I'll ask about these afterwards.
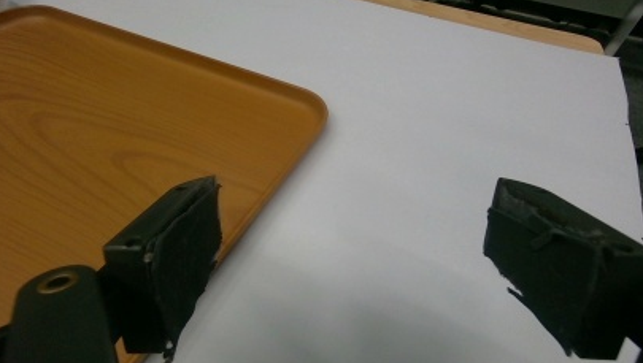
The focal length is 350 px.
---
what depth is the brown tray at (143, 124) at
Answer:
It's 260mm away.
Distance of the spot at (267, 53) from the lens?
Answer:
About 343mm from the camera.
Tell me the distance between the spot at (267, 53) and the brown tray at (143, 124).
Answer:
Close to 144mm.
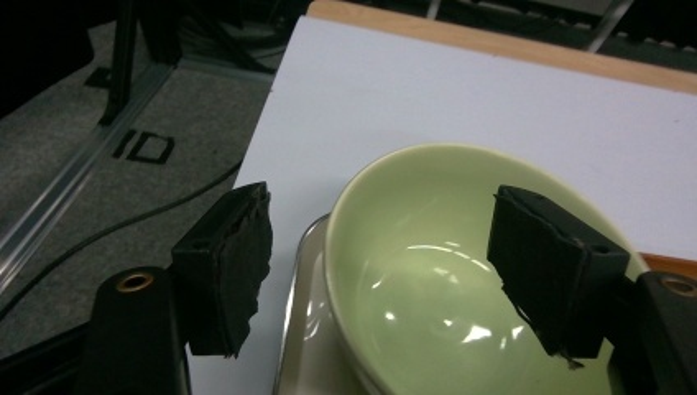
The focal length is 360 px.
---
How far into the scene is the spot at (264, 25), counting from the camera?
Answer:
Looks like 1394mm.
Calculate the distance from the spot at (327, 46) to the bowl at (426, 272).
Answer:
230mm
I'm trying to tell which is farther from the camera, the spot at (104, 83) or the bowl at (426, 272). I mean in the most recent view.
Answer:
That would be the spot at (104, 83).
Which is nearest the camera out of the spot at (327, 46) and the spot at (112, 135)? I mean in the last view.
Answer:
The spot at (327, 46), by the look of it.
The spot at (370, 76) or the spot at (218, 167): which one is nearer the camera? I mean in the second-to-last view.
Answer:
The spot at (218, 167) is the nearer one.
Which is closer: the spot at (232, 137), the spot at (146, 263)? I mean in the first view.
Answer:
The spot at (146, 263) sits closer.
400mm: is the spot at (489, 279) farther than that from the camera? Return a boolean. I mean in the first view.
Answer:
False
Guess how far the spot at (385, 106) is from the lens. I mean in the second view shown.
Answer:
Depth: 280mm.
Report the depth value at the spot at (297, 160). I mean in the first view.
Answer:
The camera is 237mm from the spot at (297, 160).
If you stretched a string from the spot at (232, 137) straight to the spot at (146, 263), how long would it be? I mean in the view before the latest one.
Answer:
They're about 200mm apart.
